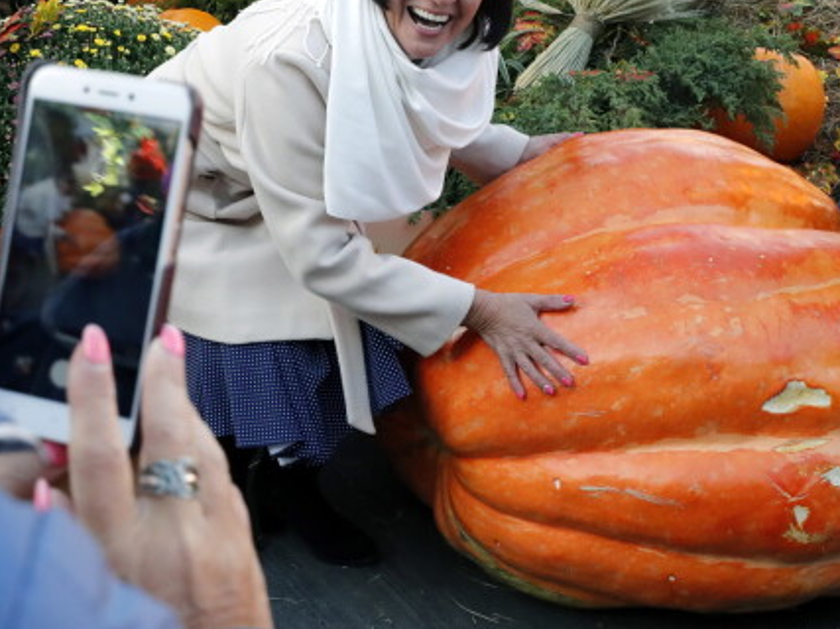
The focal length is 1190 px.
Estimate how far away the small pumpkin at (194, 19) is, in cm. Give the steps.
Edges: (164, 10), (217, 26)
Actual size: about 21.4 cm
Apparent size = sqrt((217 - 164)^2 + (26 - 10)^2) = 55 px
Distance from the camera = focal length * actual size / apparent size = 1190 * 21.4 / 55 = 463.0 cm
